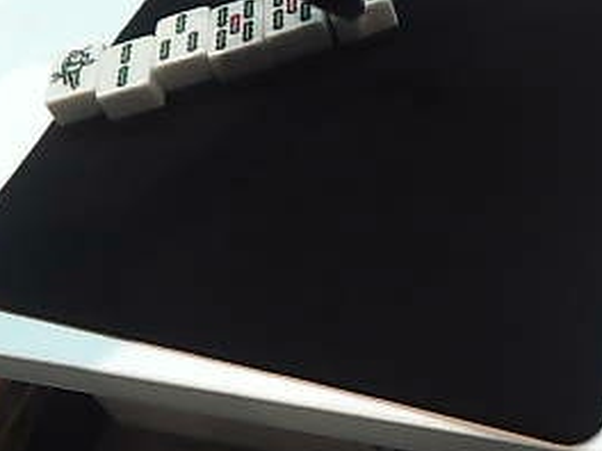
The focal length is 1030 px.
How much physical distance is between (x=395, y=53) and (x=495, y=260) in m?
0.162

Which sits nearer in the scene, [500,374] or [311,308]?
[500,374]

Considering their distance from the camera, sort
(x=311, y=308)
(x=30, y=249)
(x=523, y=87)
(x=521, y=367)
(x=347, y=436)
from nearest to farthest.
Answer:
1. (x=521, y=367)
2. (x=347, y=436)
3. (x=311, y=308)
4. (x=523, y=87)
5. (x=30, y=249)

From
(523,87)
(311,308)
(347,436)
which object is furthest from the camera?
(523,87)

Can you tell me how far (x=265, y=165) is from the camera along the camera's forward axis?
0.530 m

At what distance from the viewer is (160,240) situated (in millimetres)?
520

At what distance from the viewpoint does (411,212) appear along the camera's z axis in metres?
0.468

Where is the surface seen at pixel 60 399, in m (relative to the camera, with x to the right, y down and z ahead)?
(-0.332, 0.242, 1.440)

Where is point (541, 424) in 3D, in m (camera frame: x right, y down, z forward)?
(0.088, 0.073, 0.371)

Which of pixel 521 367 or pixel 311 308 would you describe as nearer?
pixel 521 367

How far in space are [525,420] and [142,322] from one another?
19.3 centimetres

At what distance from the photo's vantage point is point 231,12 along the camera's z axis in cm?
59.6

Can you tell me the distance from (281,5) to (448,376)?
10.46 inches

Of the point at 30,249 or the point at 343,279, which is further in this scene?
the point at 30,249

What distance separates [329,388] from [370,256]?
0.226ft

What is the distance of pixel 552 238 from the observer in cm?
42.9

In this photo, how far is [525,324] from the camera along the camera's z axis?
0.404m

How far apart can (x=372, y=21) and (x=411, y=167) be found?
0.111m

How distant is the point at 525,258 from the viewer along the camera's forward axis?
427 mm

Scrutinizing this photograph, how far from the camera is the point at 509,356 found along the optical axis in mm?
397

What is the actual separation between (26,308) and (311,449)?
829 mm

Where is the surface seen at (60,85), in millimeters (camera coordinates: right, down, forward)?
(-137, -80, 608)

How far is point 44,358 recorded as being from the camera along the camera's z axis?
499 millimetres
